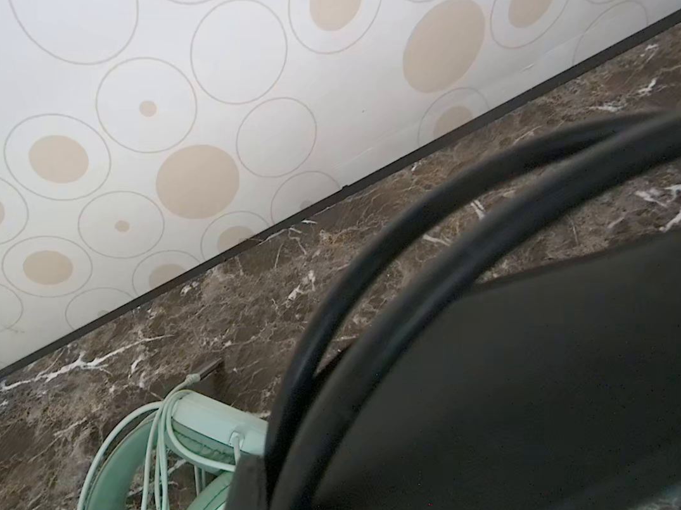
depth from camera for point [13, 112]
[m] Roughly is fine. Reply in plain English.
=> The depth of point [13, 112] is 0.37 metres.
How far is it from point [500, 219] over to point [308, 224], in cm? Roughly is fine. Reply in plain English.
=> From point [500, 219] to point [308, 224] it is 50 centimetres.
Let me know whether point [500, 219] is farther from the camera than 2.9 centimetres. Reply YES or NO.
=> YES
